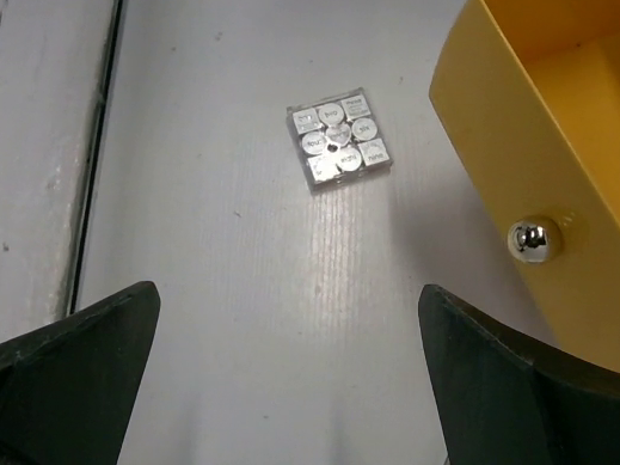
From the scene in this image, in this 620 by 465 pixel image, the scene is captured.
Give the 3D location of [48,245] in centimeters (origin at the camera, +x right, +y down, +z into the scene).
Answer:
(-19.1, 1.0, 33.7)

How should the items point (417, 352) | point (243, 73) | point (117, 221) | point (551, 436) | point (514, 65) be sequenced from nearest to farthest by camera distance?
point (551, 436) < point (514, 65) < point (417, 352) < point (117, 221) < point (243, 73)

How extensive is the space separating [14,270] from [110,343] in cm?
27.0

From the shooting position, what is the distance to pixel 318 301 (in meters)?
0.335

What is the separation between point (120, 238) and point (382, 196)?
0.200m

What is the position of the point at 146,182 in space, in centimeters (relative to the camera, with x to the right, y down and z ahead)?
(-12.6, -3.9, 36.0)

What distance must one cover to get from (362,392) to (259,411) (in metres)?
0.070

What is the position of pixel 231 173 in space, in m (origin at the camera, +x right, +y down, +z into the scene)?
(-0.061, -0.045, 0.363)

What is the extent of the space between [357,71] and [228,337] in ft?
0.786

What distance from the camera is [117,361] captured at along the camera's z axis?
11.9 centimetres

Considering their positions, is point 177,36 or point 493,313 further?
point 177,36

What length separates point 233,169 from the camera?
1.195ft

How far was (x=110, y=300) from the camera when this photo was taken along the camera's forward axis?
0.125 metres

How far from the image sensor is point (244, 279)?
1.111 ft

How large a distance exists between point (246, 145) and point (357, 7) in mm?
164

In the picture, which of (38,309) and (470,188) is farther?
(470,188)

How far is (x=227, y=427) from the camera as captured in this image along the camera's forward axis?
308 millimetres

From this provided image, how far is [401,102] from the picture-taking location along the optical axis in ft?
1.265

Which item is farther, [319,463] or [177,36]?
[177,36]

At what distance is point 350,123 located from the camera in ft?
1.232

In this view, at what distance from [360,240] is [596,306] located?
0.575 feet

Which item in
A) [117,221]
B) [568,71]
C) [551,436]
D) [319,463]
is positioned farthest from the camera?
[117,221]

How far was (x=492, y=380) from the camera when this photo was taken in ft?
0.301
